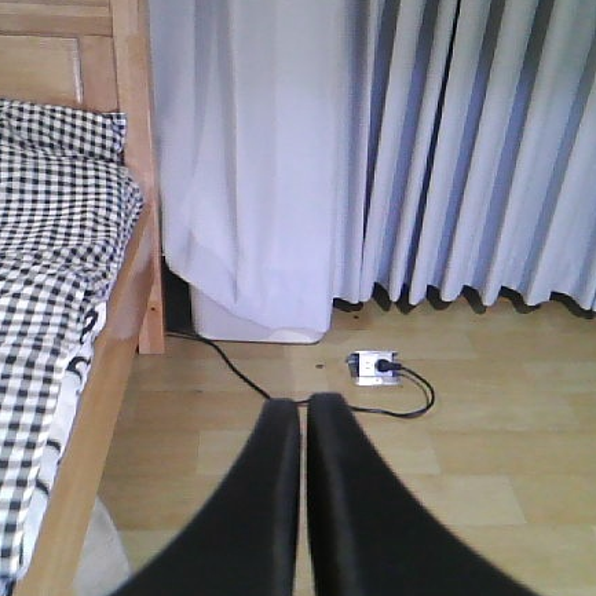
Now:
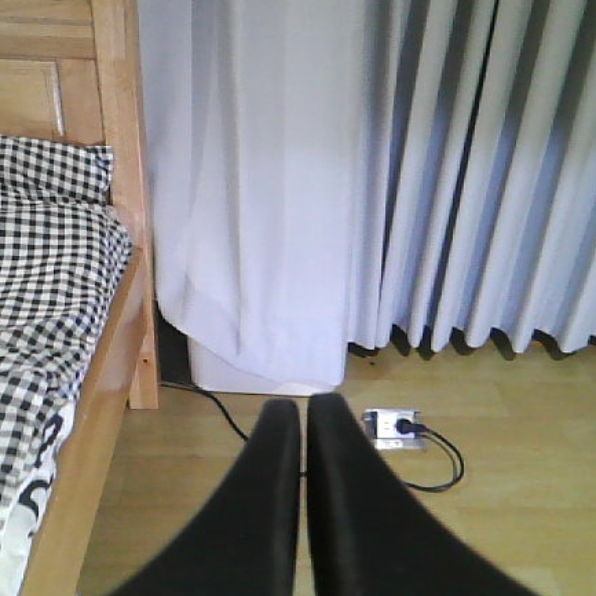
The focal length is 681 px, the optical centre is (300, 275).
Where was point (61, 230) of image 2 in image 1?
[85, 180]
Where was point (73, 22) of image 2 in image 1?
[93, 3]
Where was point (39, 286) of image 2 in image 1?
[69, 223]
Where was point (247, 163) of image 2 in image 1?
[242, 128]
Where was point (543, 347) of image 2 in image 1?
[510, 303]
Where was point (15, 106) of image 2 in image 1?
[41, 77]
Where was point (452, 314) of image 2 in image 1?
[427, 271]
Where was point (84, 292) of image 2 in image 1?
[107, 228]
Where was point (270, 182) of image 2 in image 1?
[263, 146]
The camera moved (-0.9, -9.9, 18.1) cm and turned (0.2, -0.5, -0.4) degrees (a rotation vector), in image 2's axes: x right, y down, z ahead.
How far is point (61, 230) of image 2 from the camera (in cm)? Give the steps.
Same point in image 1: (85, 180)
Lens distortion: small
Corrected for the turn = (85, 180) rotated by (-0.2, 0.5, 0.4) degrees = (92, 181)
Disparity in y = 181 − 230 = -49 px
Pixels from centre = 181 − 275 = -94 px
Depth = (focal length × move down − pixels from centre × move ahead) / disparity = (681 × (-9.9) − (-94) × 18.1) / (-49) = (-6741.9 − (-1701.4)) / (-49) = -5040.5 / (-49) = 102.9 cm
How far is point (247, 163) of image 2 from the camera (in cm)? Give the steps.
Same point in image 1: (242, 128)
Lens distortion: small
Corrected for the turn = (242, 128) rotated by (-0.2, 0.5, 0.4) degrees = (249, 130)
Disparity in y = 130 − 163 = -33 px
Pixels from centre = 130 − 275 = -145 px
Depth = (focal length × move down − pixels from centre × move ahead) / disparity = (681 × (-9.9) − (-145) × 18.1) / (-33) = (-6741.9 − (-2624.5)) / (-33) = -4117.4 / (-33) = 124.8 cm
